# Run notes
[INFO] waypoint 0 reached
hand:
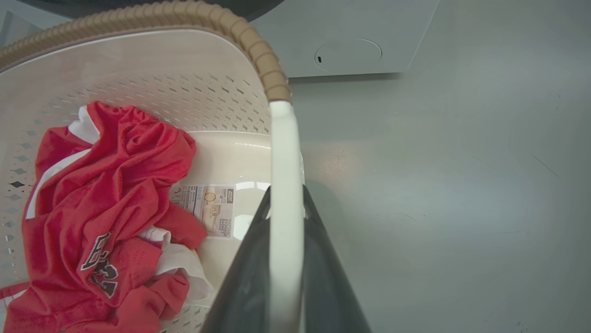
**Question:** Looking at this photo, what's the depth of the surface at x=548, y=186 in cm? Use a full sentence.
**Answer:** Seen from the camera, the surface at x=548, y=186 lies at a depth of 25.4 cm.

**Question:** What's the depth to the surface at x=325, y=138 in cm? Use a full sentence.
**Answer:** The picture puts the surface at x=325, y=138 at a depth of 31.0 cm.

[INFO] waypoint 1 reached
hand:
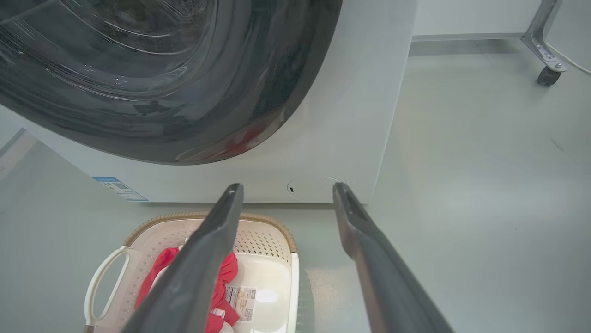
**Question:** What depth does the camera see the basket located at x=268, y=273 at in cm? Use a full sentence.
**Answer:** The distance from the camera to the basket located at x=268, y=273 is 44.0 cm.

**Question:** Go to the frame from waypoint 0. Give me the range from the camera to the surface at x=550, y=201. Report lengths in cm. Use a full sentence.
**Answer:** The depth of the surface at x=550, y=201 is 25.0 cm.

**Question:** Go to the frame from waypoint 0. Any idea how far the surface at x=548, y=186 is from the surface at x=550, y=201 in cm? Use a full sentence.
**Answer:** Measured in 3D, the distance from the surface at x=548, y=186 to the surface at x=550, y=201 is 1.8 cm.

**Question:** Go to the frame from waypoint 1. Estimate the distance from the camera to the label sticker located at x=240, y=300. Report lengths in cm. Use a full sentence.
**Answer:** The label sticker located at x=240, y=300 appears at a camera distance of 41.3 cm.

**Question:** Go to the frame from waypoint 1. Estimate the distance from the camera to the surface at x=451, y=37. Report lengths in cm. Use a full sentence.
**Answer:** The distance between the lens and the surface at x=451, y=37 is 74.9 cm.

